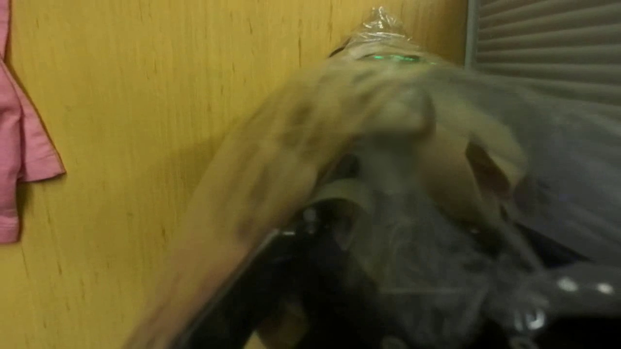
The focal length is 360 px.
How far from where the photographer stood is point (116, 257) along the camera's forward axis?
29.6 cm

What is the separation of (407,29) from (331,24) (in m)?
0.049

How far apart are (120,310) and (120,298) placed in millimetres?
13

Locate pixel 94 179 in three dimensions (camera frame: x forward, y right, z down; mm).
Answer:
(277, -168, 4)

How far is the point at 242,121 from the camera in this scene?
243 mm

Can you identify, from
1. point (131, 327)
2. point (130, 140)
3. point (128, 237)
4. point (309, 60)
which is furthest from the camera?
point (131, 327)

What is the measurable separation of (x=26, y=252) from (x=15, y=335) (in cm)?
9.3

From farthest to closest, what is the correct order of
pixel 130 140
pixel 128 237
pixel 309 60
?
pixel 128 237 > pixel 130 140 > pixel 309 60

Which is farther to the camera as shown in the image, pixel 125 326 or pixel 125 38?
pixel 125 326

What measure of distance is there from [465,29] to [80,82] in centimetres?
26.5

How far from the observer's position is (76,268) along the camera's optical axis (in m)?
0.302

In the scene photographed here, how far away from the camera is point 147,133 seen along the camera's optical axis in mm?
263

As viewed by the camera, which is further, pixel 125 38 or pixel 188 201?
pixel 188 201

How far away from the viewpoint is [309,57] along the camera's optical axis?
9.37 inches

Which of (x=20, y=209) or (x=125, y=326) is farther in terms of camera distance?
(x=125, y=326)

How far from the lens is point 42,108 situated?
0.265 m

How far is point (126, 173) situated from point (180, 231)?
0.060 m

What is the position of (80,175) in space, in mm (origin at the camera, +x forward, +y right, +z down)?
(278, -179, 1)

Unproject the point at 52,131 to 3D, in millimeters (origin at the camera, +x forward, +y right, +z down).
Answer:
(269, -195, -32)

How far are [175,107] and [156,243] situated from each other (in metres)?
0.112

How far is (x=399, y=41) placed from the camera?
0.223 m

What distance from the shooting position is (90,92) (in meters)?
0.258

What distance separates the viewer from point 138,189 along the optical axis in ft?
0.907
